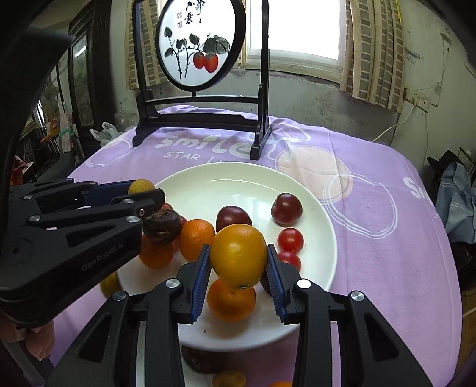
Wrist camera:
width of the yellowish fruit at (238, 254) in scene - 0.03 metres.
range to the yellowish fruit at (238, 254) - 0.10 metres.
